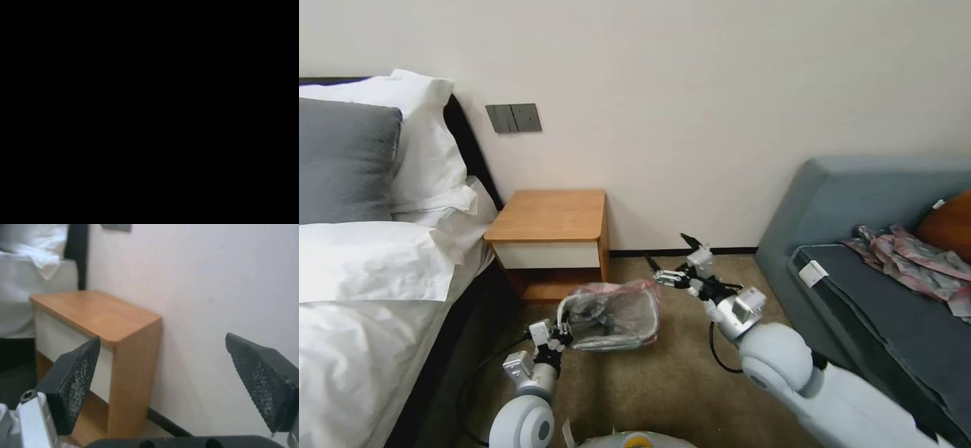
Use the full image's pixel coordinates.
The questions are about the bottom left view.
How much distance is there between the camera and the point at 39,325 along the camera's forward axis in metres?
0.562

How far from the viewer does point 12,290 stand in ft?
1.804

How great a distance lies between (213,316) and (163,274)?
249 millimetres

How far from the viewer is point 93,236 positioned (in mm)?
776

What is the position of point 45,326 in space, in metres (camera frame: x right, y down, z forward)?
(-0.382, -0.025, 0.547)

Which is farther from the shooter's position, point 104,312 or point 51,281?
point 51,281

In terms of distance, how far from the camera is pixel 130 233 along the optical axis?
688mm

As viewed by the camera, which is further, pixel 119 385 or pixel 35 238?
pixel 35 238

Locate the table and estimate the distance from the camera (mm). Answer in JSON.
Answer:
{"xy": [93, 314], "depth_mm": 525}

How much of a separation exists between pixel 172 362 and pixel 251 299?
0.370 metres

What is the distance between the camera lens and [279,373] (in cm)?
7.6

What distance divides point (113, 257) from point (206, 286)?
458mm

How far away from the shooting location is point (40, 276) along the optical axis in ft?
2.045

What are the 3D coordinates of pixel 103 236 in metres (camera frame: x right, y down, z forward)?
(-0.232, -0.370, 0.751)

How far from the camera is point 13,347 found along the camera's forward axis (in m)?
0.621

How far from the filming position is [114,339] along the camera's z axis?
0.408m

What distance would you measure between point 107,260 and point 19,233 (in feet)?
1.178

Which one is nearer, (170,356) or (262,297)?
(262,297)
